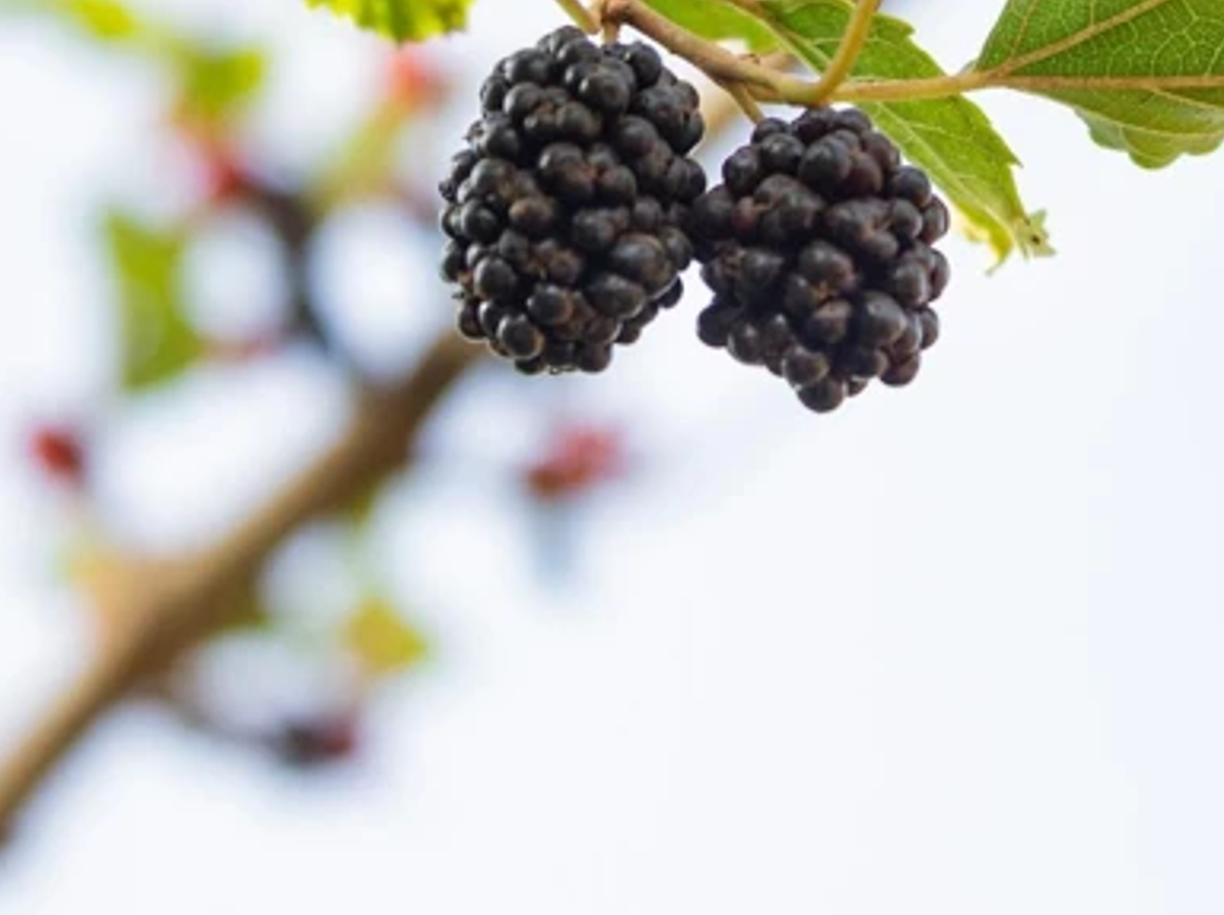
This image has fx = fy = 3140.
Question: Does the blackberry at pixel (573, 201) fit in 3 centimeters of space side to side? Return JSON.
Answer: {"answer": true}

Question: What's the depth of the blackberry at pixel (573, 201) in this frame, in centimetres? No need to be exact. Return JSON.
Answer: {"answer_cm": 19}

